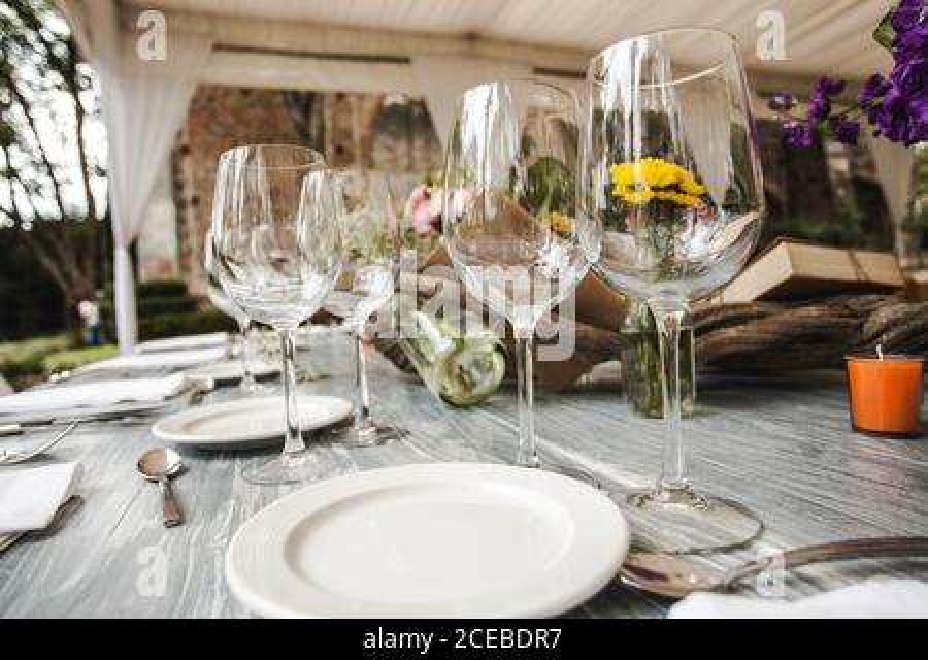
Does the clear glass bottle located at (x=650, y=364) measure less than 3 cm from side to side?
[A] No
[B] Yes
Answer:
[A]
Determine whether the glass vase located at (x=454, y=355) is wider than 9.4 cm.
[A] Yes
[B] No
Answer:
[B]
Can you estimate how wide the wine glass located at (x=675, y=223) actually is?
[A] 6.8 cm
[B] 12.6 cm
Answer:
[A]
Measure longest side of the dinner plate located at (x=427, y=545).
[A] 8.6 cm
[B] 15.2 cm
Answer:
[B]
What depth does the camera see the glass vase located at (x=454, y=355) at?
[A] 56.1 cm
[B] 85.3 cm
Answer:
[A]
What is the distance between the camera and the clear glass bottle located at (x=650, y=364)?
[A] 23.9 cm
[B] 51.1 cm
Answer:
[B]
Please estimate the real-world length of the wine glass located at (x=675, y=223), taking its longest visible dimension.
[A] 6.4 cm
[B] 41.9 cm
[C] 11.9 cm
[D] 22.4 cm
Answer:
[D]
